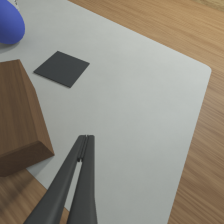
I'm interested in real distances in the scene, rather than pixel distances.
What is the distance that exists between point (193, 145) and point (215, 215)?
74 millimetres

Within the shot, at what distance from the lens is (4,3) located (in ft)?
0.558

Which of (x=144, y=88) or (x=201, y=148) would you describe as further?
(x=144, y=88)

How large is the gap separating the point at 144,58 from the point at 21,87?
0.239 m

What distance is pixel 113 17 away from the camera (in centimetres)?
34.6

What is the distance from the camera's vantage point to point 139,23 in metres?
0.352

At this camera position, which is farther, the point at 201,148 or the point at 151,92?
the point at 151,92

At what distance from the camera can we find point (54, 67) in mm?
198

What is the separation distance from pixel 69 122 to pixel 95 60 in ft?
0.457

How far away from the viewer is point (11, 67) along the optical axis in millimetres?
119

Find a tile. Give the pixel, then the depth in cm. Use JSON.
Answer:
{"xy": [62, 68], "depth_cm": 20.0}

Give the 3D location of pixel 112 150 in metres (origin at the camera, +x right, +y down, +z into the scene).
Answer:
(0.000, 0.047, 0.148)

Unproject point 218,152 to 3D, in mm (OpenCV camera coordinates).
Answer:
(143, 55, 176)

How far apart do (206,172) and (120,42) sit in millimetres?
284

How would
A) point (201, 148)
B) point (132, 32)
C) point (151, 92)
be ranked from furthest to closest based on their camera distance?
point (132, 32)
point (151, 92)
point (201, 148)

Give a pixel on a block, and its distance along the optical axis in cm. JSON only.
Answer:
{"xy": [2, 121], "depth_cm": 8.9}

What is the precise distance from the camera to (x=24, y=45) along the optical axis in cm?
21.8

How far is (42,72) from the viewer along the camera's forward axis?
0.187m

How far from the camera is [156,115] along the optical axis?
7.47 inches
